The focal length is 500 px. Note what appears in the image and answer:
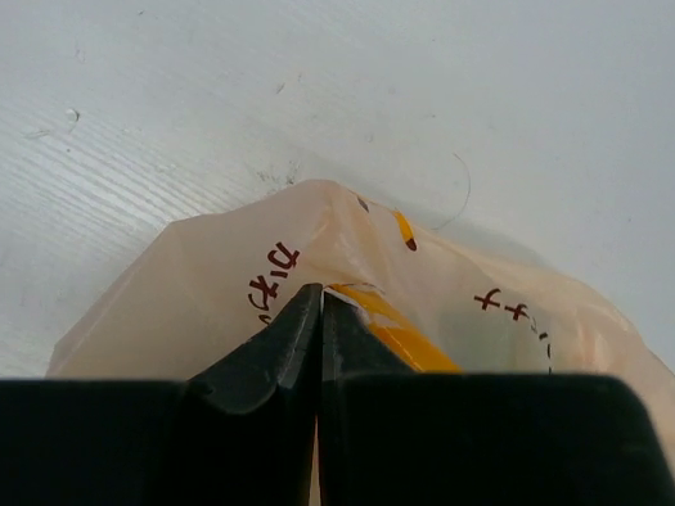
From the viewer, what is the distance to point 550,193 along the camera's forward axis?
12.10 inches

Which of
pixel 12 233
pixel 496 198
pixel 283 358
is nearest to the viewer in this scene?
pixel 283 358

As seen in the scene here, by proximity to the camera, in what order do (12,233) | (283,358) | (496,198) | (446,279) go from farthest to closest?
(496,198) > (446,279) > (12,233) > (283,358)

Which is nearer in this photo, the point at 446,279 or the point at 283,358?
the point at 283,358

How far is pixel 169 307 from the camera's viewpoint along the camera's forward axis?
0.217 metres

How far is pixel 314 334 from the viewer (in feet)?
0.347

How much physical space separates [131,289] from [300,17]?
158mm

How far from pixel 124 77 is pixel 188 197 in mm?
60

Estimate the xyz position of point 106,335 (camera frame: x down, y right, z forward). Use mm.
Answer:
(35, -98, 213)

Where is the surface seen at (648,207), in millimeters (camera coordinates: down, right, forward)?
(-31, 213, 338)

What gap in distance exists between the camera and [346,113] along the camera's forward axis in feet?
0.857

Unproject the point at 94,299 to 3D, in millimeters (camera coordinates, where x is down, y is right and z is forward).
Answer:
(20, -104, 215)

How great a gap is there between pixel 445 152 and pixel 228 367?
225mm

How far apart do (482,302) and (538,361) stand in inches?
1.68

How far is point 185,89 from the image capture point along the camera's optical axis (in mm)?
233

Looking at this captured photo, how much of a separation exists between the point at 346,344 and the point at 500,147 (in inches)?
9.27

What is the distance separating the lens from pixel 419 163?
0.902ft

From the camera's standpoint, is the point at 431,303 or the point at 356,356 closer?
the point at 356,356

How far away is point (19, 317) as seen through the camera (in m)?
0.205

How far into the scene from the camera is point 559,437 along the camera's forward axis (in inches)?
1.23

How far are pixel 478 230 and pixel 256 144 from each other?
134mm

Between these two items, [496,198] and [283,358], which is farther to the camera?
[496,198]

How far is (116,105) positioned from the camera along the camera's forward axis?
22.2 cm
